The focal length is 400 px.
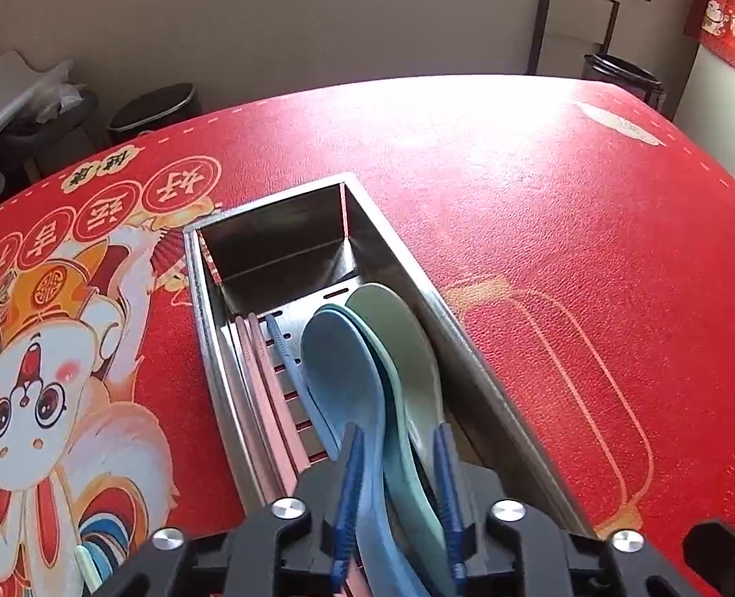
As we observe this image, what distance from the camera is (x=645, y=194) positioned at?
28.0 centimetres

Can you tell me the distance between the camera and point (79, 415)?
0.555 feet

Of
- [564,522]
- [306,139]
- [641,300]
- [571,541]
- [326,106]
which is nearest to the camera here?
[571,541]

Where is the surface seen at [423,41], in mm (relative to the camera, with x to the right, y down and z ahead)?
(150, -777, 1014)

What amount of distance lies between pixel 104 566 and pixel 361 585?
0.392 feet

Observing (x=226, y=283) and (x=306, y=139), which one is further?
(x=306, y=139)

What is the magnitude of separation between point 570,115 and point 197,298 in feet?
1.372

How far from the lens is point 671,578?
4.4 cm

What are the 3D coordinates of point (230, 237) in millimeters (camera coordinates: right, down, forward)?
(-74, -33, 205)

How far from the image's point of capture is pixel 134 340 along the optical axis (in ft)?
0.655

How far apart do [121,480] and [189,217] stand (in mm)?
184

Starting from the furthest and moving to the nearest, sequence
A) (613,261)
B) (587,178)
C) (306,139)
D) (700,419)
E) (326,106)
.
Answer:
(326,106)
(306,139)
(587,178)
(613,261)
(700,419)

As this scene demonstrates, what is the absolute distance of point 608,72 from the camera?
0.875m

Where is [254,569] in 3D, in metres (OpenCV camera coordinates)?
(-0.021, 0.048, 0.058)

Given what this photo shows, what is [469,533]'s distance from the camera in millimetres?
70

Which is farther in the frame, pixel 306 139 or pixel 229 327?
pixel 306 139

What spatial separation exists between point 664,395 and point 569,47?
144.9cm

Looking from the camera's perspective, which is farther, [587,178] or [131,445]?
[587,178]

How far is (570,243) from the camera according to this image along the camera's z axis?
238 millimetres

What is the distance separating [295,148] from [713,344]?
34.6 cm

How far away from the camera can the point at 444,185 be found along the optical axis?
0.276 meters

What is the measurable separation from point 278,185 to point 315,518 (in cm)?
25.0

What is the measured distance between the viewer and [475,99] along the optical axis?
384 mm
